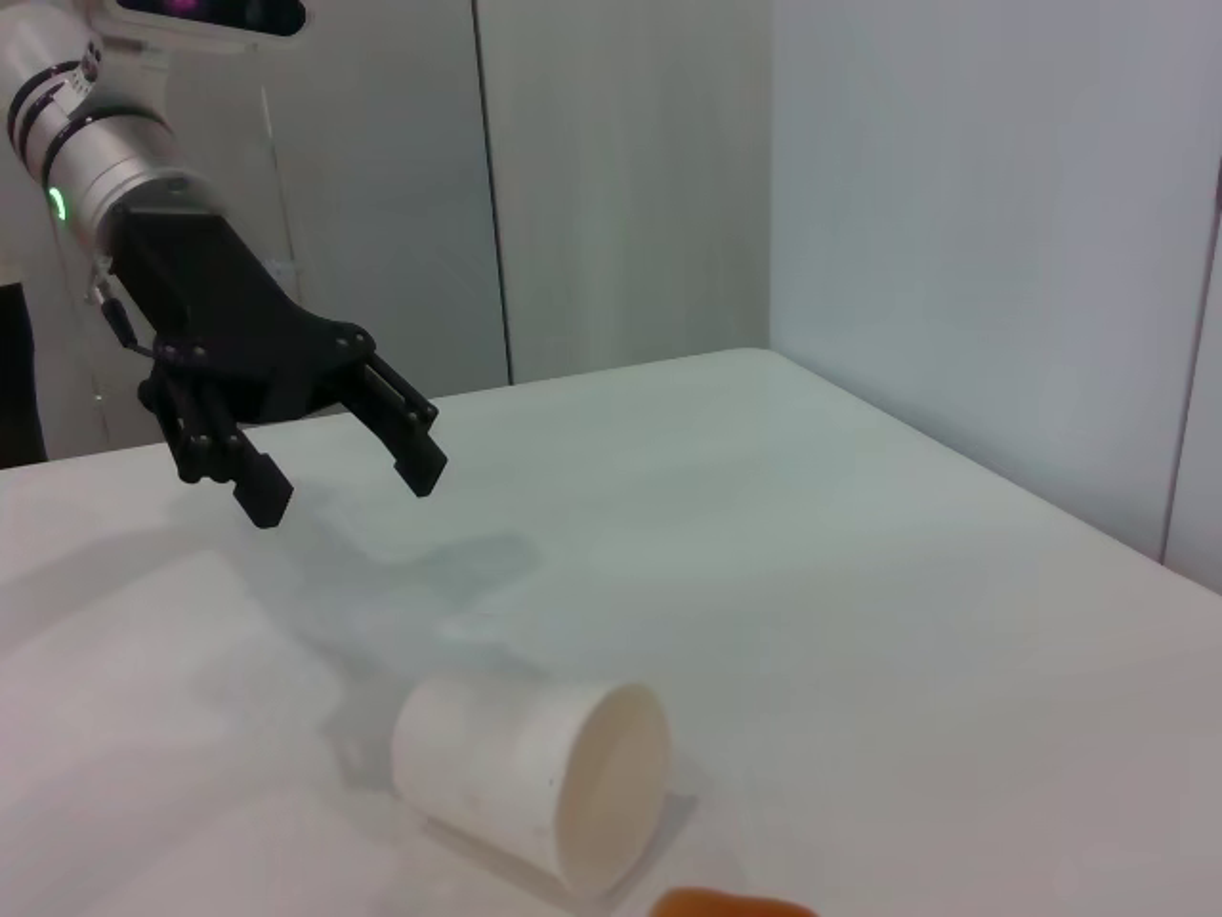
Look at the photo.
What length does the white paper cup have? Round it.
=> 11cm
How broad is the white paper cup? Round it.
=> 7cm
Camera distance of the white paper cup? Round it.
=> 42cm
